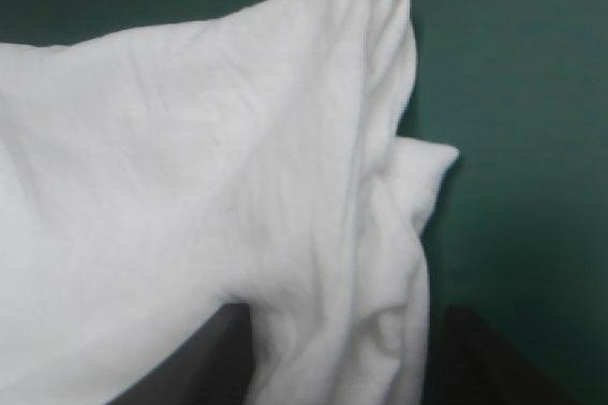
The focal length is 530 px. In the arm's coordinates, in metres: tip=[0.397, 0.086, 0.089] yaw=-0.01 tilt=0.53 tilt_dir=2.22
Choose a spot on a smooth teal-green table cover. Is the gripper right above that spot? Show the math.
Smooth teal-green table cover: at (551, 74)
Spot straight below the gripper: (348, 343)
Error right in the image: about 0.043 m
Error up in the image: about 0.061 m
Image right, in the arm's axes = (cos(yaw), sin(yaw)) = (cos(-0.01), sin(-0.01)) = (1.000, -0.010)
Image up, in the arm's axes = (-sin(yaw), cos(yaw)) = (0.010, 1.000)
Move = error right * image right + error up * image up = 0.043 * (1.000, -0.010) + 0.061 * (0.010, 1.000) = (0.044, 0.061) m
Target = tip + move = (0.397, 0.086) + (0.044, 0.061) = (0.441, 0.147) m
Length of the move = sqrt(0.044^2 + 0.061^2) = 0.075 m
Lined up (within 0.02 m)? 0.075 >= 0.02, so no
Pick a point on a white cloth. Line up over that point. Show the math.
White cloth: at (194, 167)
Spot straight below the gripper: (348, 343)
Error right in the image: about -0.045 m
Error up in the image: about 0.043 m
Image right, in the arm's axes = (cos(yaw), sin(yaw)) = (cos(-0.01), sin(-0.01)) = (1.000, -0.010)
Image up, in the arm's axes = (-sin(yaw), cos(yaw)) = (0.010, 1.000)
Move = error right * image right + error up * image up = -0.045 * (1.000, -0.010) + 0.043 * (0.010, 1.000) = (-0.045, 0.043) m
Target = tip + move = (0.397, 0.086) + (-0.045, 0.043) = (0.352, 0.129) m
Length of the move = sqrt((-0.045)^2 + 0.043^2) = 0.062 m
Lined up before moving (within 0.02 m)? 0.062 >= 0.02, so no
